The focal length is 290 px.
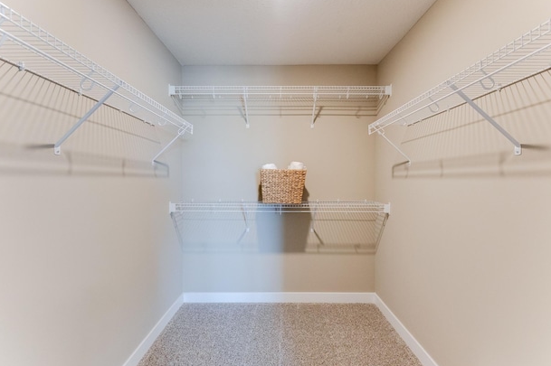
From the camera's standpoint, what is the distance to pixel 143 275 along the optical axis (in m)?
1.82

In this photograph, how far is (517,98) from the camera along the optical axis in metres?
1.06

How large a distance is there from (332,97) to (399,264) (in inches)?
57.7

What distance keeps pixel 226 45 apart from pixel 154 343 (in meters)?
2.15

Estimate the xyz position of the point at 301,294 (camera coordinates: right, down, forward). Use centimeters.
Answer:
(23, 98, 255)

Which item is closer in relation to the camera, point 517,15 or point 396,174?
point 517,15

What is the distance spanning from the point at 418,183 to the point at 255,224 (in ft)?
4.49

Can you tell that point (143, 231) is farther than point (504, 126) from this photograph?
Yes

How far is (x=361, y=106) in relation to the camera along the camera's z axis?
2540mm

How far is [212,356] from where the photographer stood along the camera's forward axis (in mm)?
1807

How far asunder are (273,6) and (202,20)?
469mm

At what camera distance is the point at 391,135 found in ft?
7.23

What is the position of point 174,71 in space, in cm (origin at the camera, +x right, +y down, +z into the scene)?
(-82, -90, 238)

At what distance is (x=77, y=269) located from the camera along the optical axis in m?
1.23

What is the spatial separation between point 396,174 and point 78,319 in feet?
6.65

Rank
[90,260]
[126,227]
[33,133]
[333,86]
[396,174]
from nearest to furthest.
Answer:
[33,133] → [90,260] → [126,227] → [396,174] → [333,86]

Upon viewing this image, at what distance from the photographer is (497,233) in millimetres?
1151

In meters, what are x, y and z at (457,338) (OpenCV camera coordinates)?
(0.88, 0.76, 1.39)

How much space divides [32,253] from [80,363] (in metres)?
0.57

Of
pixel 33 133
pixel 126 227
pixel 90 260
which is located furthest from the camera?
pixel 126 227

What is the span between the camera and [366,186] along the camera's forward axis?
256 centimetres

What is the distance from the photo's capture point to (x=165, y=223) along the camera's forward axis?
7.17 ft
